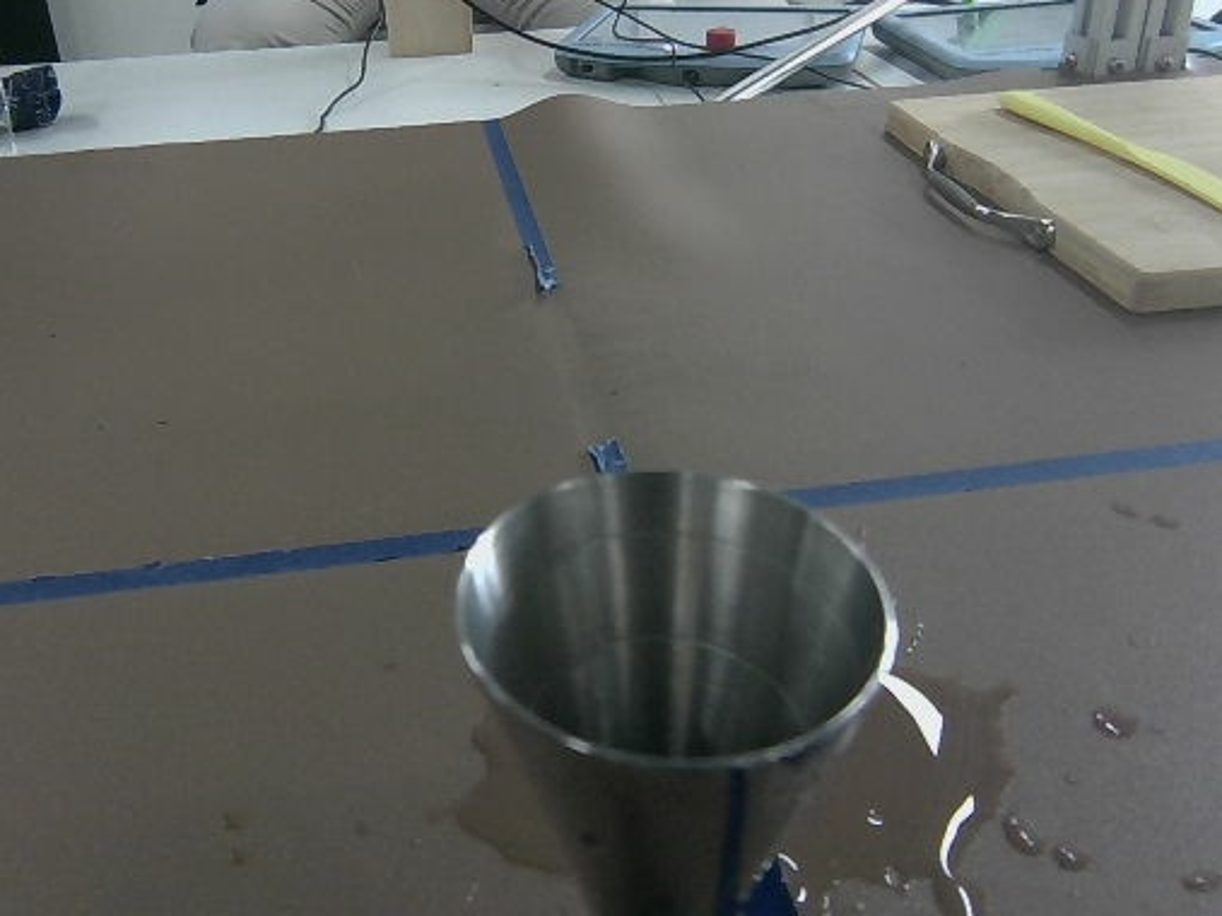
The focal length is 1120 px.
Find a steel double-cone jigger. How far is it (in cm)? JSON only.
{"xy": [678, 639], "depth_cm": 14.5}
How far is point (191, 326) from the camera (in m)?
0.446
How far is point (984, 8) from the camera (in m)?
1.213
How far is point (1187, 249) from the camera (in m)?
0.433
